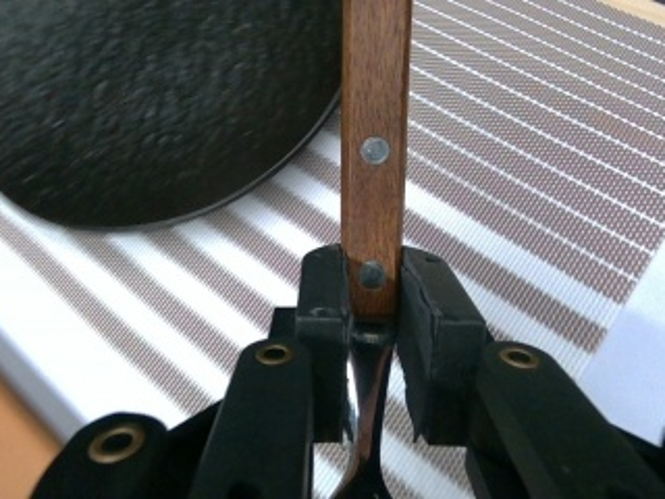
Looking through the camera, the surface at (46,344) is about 20.3 centimetres away.
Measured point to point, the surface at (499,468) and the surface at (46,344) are 20.8 centimetres apart.
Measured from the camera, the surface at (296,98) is 20.3 centimetres away.
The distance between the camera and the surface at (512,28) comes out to 21.8 centimetres.
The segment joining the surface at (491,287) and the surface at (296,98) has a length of 11.8 centimetres.
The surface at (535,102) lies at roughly 20.5 centimetres from the camera.
